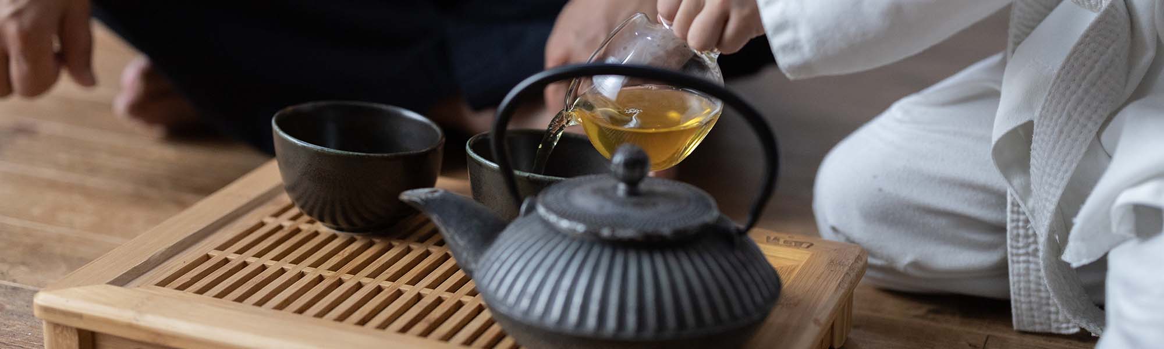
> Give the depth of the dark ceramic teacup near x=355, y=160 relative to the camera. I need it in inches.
33.9 inches
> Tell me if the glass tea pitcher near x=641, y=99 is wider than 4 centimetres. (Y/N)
Y
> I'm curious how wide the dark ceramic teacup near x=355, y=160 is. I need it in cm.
8.9 centimetres
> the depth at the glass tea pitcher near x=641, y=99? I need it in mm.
853 millimetres
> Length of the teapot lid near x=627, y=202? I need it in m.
0.080 metres
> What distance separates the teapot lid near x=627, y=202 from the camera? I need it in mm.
723 millimetres
